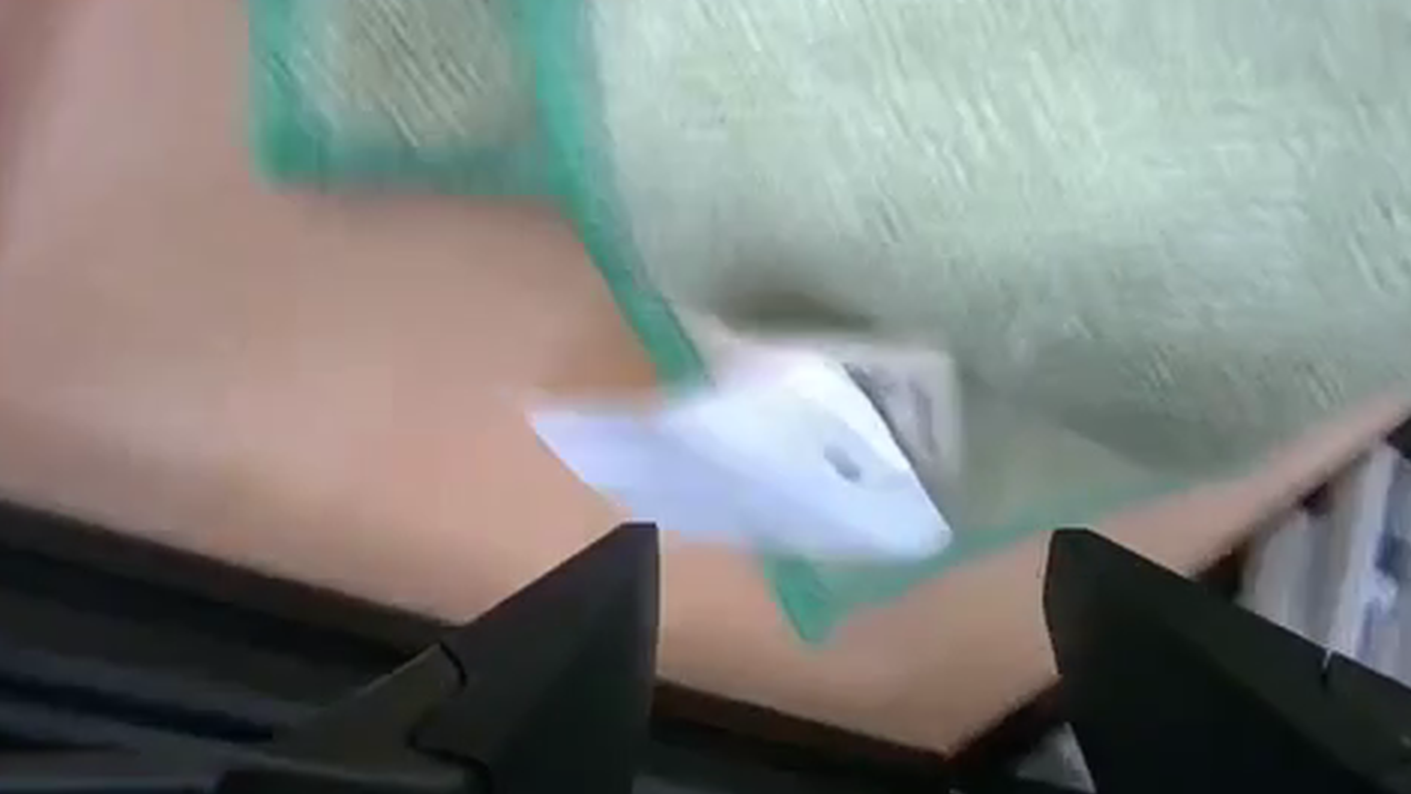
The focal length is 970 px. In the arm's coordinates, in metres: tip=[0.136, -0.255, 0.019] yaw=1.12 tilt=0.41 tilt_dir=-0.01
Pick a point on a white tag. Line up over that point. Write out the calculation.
White tag: at (750, 444)
Where the gripper would land: (835, 460)
Offset right in the image ≈ -0.010 m
Offset up in the image ≈ 0.001 m
Image right, in the arm's axes = (cos(yaw), sin(yaw)) = (cos(1.12), sin(1.12)) = (0.436, 0.900)
Image up, in the arm's axes = (-sin(yaw), cos(yaw)) = (-0.900, 0.436)
Move = offset right · image right + offset up · image up = -0.010 · (0.436, 0.900) + 0.001 · (-0.900, 0.436) = (-0.005, -0.009) m
Goal = tip + move = (0.136, -0.255) + (-0.005, -0.009) = (0.131, -0.264) m
Length of the move = √((-0.005)² + (-0.009)²) = 0.010 m
Lined up to begin with (within 0.02 m)? 0.010 < 0.02, so yes
